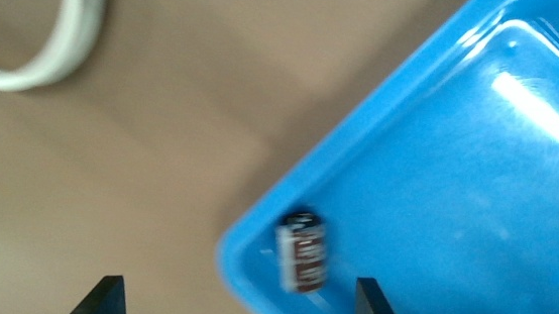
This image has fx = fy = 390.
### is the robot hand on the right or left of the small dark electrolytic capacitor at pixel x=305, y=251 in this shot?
left

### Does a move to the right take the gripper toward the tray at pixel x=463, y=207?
yes

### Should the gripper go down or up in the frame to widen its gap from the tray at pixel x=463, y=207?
down

